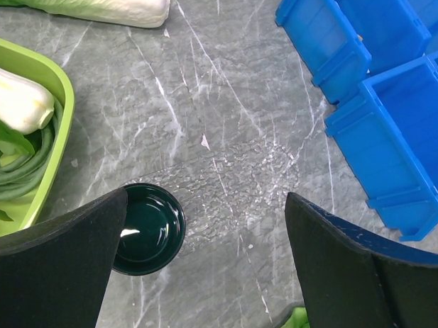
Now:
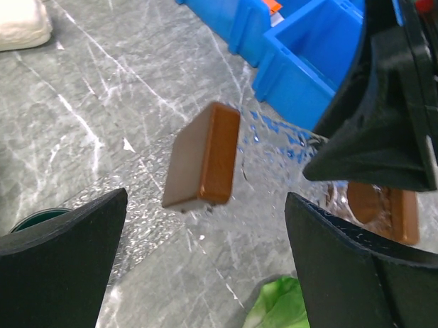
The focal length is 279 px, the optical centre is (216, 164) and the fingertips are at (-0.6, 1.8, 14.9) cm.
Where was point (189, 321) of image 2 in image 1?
[221, 320]
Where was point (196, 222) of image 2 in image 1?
[249, 231]
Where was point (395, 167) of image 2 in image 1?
out of view
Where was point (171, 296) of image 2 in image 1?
[211, 292]
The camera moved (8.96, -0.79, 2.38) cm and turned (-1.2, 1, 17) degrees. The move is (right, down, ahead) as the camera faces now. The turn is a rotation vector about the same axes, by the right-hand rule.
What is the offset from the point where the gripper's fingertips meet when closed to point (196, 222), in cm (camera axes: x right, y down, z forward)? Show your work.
In image 1: (249, 231)
Lens distortion: small
Corrected for the turn = (249, 231) rotated by (1.2, -1, -17) degrees = (261, 213)
Disparity in x = 261 - 196 = 65 px
Pixels from centre = 261 - 216 = 45 px
Depth = (focal length * move right - pixels from centre * move ahead) / disparity = (279 * 8.96 - 45 * 2.38) / 65 = (2499.84 - 107.1) / 65 = 2392.74 / 65 = 36.8 cm
Right of the camera = (x - centre x) * depth / focal length = (196 - 216) * 36.8 / 279 = -2.6 cm
Down from the camera = (y - centre y) * depth / focal length = (222 - 164) * 36.8 / 279 = 7.7 cm
From the fingertips = (right, down, depth) - fingertips = (-2.6, 7.7, 36.8) - (-0.6, 1.8, 14.9) = (-2.0, 5.9, 21.9) cm
Between the fingers? no
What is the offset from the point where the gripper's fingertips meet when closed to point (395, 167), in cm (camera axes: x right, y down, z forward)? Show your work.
In image 1: out of view, so can't triangulate
Depth by eye ~ 16.9 cm
Right of the camera ~ 11.0 cm
Down from the camera ~ 0.2 cm
From the fingertips = (right, down, depth) - fingertips = (11.0, 0.2, 16.9) - (-0.6, 1.8, 14.9) = (11.6, -1.6, 2.0) cm
Between the fingers? no
